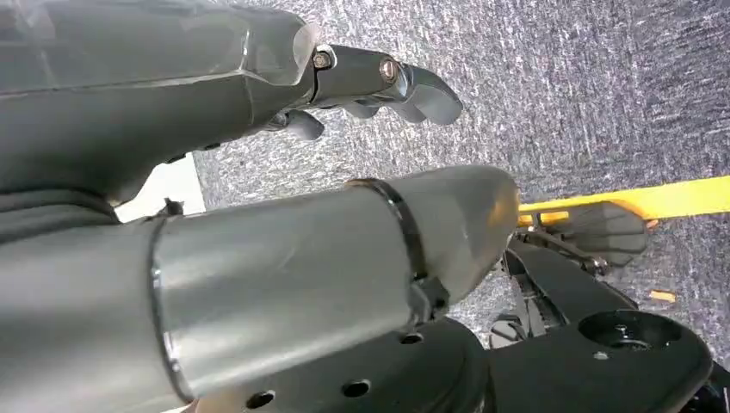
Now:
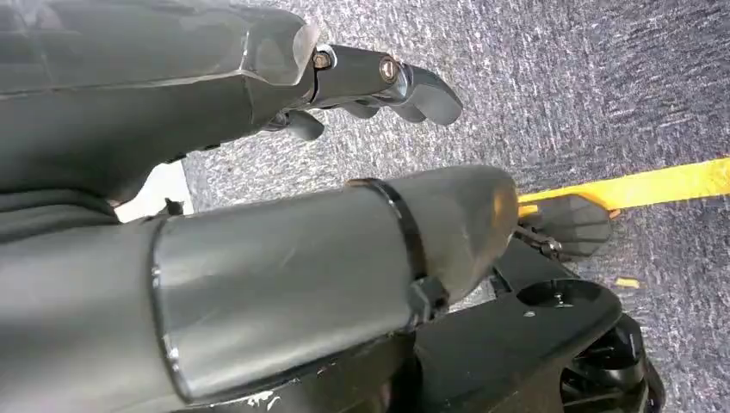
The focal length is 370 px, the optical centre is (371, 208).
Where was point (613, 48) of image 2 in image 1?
[660, 48]
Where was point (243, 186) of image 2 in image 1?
[255, 180]
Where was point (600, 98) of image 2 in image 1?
[642, 101]
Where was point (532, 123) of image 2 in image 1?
[565, 125]
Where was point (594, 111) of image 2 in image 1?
[635, 114]
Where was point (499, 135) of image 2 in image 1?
[529, 137]
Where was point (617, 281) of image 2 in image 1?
[650, 294]
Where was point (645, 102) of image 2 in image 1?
[693, 107]
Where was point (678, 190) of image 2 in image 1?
[725, 201]
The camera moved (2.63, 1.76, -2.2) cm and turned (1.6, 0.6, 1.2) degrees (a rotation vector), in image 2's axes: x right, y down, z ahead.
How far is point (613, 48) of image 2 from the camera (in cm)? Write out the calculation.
In image 1: (660, 48)
Lens distortion: small
With the camera's turn undone = (660, 48) rotated by (-1.6, -0.6, -1.2) degrees = (647, 56)
Shift in x = 647 − 613 = 34 px
Pixels from centre = 647 − 371 = 276 px
Depth = (focal length × move right − pixels from centre × move ahead) ÷ shift = (370 × 2.63 − 276 × (-2.2)) ÷ 34 = (973.1 − (-607.2)) ÷ 34 = 1580.3 ÷ 34 = 46.5 cm
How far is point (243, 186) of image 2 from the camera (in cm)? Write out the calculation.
In image 1: (255, 180)
Lens distortion: small
With the camera's turn undone = (255, 180) rotated by (-1.6, -0.6, -1.2) degrees = (250, 193)
Shift in x = 250 − 243 = 7 px, too small to triangulate
Depth by eye ≈ 87.7 cm
